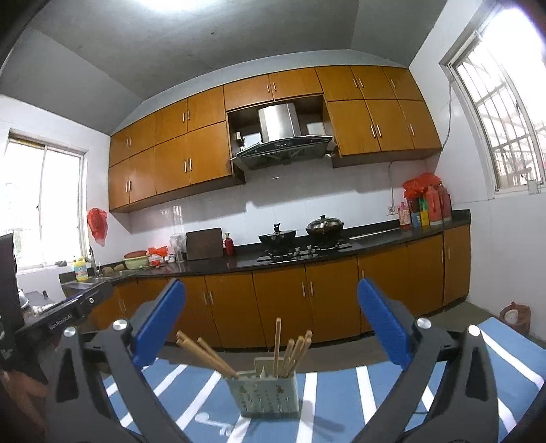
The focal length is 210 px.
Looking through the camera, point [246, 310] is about 1.5 metres away.
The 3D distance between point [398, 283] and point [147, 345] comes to 1.7 metres.
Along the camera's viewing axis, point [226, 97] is 1.7 metres out.
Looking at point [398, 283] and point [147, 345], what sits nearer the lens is point [147, 345].
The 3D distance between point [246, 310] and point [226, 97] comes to 1.9 metres.
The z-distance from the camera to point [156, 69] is 1.4 metres.
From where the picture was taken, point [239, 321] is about 1.5 metres away.
